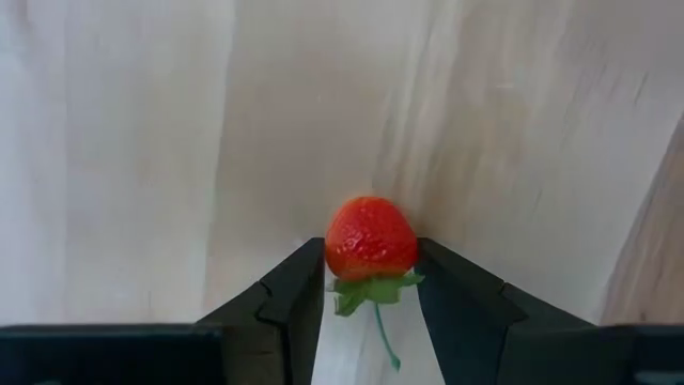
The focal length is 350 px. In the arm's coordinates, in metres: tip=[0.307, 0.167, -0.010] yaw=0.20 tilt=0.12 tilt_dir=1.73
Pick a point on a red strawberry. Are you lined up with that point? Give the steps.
Red strawberry: at (370, 237)
Going straight down, the gripper lands at: (376, 256)
Offset right in the picture ≈ -0.004 m
Offset up in the picture ≈ 0.011 m
Picture right, in the arm's axes = (cos(yaw), sin(yaw)) = (cos(0.20), sin(0.20)) = (0.980, 0.199)
Picture up, in the arm's axes = (-sin(yaw), cos(yaw)) = (-0.199, 0.980)
Move = offset right × picture right + offset up × picture up = -0.004 × (0.980, 0.199) + 0.011 × (-0.199, 0.980) = (-0.006, 0.010) m
New position = tip + move = (0.307, 0.167) + (-0.006, 0.010) = (0.301, 0.177) m
Length of the move = √((-0.006)² + 0.010²) = 0.012 m
Lined up (within 0.02 m)? 0.012 < 0.02, so yes
